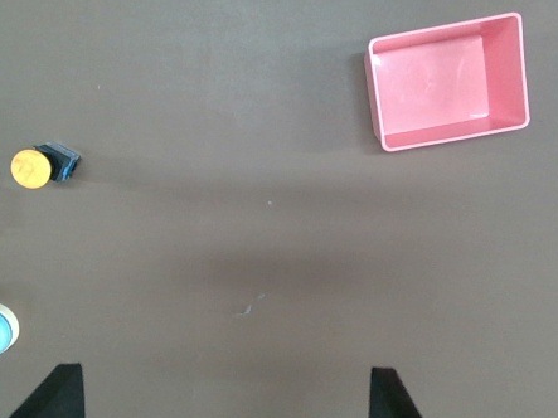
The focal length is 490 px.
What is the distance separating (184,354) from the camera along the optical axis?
600 mm

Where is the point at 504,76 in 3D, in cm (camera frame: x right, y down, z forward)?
(23.1, -13.6, 50.2)

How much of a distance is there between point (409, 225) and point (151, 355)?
35.0 centimetres

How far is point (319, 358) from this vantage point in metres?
0.603

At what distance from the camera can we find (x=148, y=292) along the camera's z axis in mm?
582

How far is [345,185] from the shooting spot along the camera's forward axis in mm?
558

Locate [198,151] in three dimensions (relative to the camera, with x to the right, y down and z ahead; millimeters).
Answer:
(-91, -65, 548)

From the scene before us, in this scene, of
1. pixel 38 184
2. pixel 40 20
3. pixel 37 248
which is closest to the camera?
pixel 38 184

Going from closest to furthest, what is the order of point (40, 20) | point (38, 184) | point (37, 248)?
1. point (38, 184)
2. point (40, 20)
3. point (37, 248)

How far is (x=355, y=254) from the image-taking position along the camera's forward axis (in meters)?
0.576

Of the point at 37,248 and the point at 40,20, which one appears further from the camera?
the point at 37,248

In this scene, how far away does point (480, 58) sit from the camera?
529 mm

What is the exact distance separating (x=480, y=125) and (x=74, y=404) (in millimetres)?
491

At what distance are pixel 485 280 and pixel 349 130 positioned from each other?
24.2cm

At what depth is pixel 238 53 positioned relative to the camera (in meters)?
0.526

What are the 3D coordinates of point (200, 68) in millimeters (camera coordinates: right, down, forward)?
(-86, -154, 528)

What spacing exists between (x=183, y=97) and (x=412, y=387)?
0.446 metres

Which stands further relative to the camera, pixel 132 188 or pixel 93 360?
pixel 93 360

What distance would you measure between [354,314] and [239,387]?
0.560ft

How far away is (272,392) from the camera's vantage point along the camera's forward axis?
0.612m

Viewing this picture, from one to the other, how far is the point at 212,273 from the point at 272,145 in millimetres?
168

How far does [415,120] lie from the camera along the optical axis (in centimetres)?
54.2

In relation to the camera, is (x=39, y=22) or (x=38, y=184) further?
(x=39, y=22)
